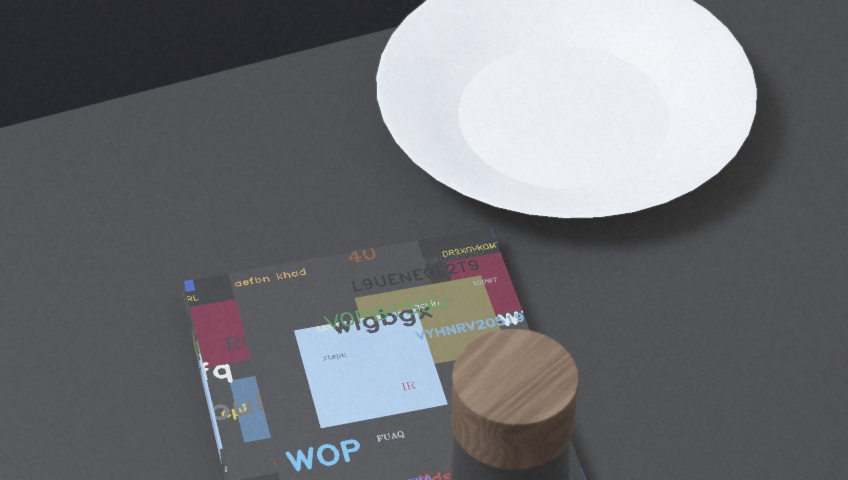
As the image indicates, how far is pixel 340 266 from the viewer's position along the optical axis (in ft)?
3.11

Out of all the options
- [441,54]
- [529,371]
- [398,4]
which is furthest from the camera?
[398,4]

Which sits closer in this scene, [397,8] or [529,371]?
[529,371]

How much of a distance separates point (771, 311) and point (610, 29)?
18.6 cm

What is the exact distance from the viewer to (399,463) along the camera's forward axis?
87.1cm

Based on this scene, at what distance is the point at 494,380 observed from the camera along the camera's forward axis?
521 millimetres

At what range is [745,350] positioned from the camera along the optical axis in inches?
36.56

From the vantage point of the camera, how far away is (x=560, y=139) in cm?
101.4

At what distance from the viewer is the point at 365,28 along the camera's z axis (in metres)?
1.30

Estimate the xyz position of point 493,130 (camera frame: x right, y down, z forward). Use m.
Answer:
(0.032, -0.051, 1.018)

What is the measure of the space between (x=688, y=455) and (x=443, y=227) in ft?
0.54

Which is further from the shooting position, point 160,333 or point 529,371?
point 160,333

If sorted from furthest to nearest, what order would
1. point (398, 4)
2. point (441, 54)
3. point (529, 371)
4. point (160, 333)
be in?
point (398, 4)
point (441, 54)
point (160, 333)
point (529, 371)

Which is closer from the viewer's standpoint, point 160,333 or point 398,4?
point 160,333

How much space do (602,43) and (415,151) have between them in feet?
0.43

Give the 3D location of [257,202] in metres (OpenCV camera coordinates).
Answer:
(-0.075, -0.017, 0.990)

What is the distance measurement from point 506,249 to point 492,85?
0.10 meters

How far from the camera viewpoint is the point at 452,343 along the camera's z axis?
91.6 cm

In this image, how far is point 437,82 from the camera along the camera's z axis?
3.389 feet

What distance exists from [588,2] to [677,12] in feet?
0.14

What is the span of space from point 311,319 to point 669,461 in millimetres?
162

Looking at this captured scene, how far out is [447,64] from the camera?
104.2 cm

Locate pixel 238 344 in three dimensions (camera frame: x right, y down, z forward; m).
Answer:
(-0.078, 0.044, 0.915)
